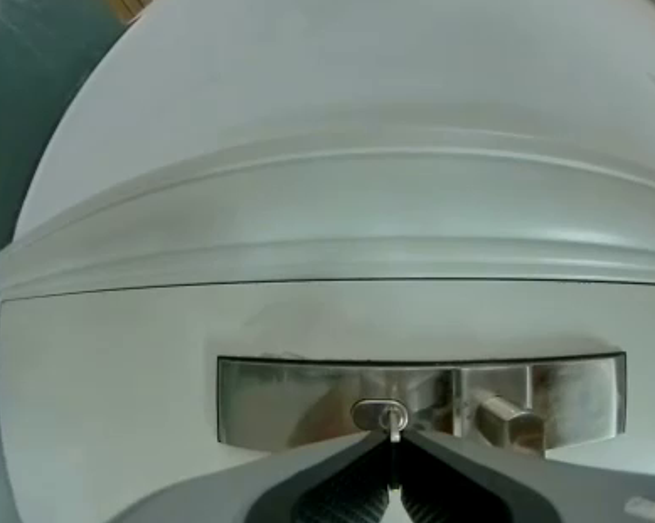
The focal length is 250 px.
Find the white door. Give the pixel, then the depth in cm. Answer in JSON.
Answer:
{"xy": [394, 137], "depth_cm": 21.0}

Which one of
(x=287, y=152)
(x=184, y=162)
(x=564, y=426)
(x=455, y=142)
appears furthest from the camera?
(x=184, y=162)

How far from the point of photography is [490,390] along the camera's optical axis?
13.4 cm

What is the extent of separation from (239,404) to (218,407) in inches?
0.85

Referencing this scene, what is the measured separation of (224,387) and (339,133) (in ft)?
0.77

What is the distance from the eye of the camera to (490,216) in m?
0.17

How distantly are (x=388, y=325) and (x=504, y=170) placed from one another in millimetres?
155

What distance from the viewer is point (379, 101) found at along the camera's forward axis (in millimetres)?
239

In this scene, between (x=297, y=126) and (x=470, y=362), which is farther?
(x=297, y=126)

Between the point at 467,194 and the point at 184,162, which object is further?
the point at 184,162

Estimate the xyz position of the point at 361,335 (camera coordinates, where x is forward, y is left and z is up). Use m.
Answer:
(0.172, -0.023, -0.052)

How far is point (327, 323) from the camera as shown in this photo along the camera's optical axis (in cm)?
18.1

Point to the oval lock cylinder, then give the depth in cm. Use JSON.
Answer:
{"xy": [376, 414], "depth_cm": 14.2}

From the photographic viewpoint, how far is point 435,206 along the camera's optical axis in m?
0.18

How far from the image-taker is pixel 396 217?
189 millimetres

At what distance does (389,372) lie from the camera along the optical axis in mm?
155

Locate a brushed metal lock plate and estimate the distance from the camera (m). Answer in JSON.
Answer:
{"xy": [278, 396], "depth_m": 0.170}

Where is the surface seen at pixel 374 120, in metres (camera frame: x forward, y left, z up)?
(0.227, -0.039, 0.133)

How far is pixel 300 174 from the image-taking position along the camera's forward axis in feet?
0.70

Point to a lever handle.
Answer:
[507,424]

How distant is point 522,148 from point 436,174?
9.3cm
